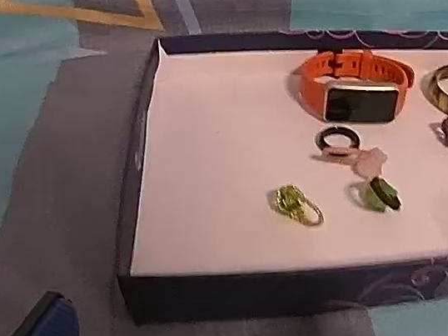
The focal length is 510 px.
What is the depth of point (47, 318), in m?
0.093
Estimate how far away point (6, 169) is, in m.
0.255
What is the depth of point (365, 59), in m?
0.325
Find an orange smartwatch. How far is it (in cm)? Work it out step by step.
Pixel: (368, 87)
Edges: (301, 86), (410, 86)
Size in pixels = 410 − 301 = 109 px
Physical size ≈ 6.4 cm
Distance = focal length × physical size / size in pixels = 510 × 6.4 / 109 = 29.9 cm
